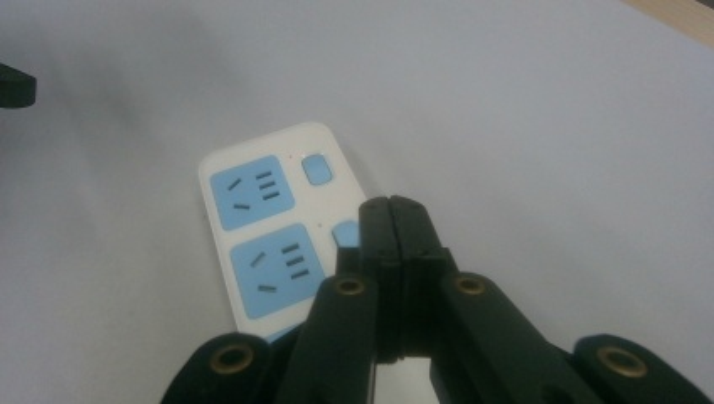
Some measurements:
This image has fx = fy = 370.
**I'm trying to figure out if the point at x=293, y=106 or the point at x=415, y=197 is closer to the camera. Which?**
the point at x=415, y=197

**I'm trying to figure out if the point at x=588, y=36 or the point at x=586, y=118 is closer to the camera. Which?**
the point at x=586, y=118

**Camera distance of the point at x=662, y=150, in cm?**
22.4 centimeters

